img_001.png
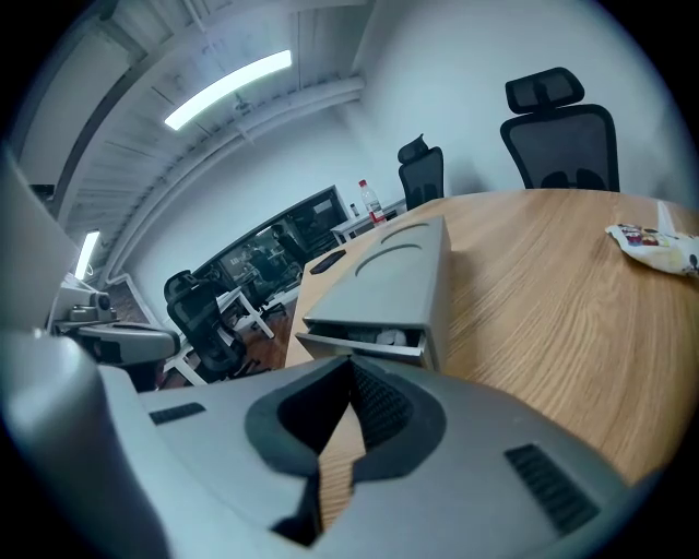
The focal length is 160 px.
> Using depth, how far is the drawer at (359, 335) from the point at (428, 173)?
1451 millimetres
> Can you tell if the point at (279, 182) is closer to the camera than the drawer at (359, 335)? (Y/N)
N
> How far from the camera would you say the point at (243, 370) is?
1341 millimetres
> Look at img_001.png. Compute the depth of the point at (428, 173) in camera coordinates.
1103 millimetres
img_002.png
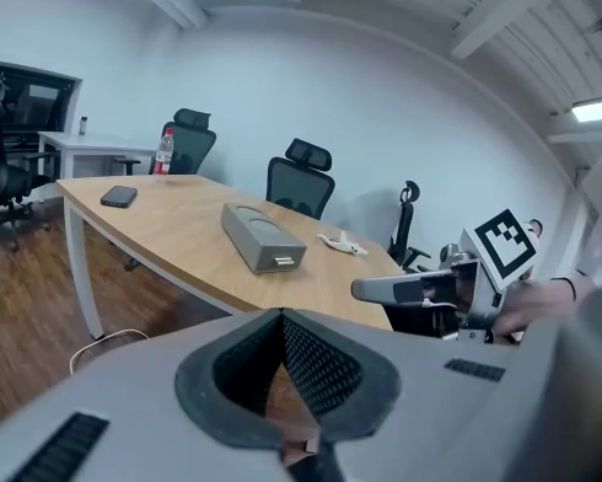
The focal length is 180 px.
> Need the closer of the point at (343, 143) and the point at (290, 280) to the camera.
the point at (290, 280)
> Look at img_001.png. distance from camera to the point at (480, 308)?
145 millimetres
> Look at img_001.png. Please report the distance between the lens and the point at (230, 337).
1105 millimetres
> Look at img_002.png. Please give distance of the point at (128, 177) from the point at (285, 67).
1773 millimetres
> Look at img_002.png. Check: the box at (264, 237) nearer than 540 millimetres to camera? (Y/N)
Y
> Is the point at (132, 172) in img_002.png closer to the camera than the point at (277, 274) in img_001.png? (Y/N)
Y
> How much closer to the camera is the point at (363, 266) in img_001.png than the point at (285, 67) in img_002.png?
1149 millimetres
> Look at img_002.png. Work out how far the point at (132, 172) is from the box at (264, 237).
1480 millimetres
